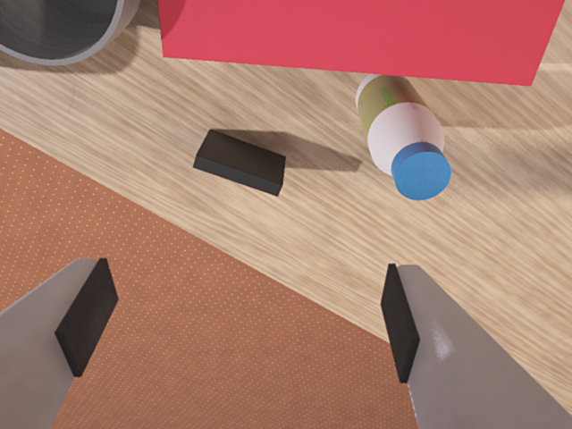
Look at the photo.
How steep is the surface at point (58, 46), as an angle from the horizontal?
83 degrees.
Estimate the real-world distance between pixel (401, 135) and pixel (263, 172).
12.8 cm.
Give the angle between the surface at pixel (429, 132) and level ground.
70 degrees.
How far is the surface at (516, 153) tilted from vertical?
90 degrees.
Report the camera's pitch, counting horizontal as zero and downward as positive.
56 degrees.
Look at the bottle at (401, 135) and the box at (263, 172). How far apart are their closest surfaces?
7.5 cm.
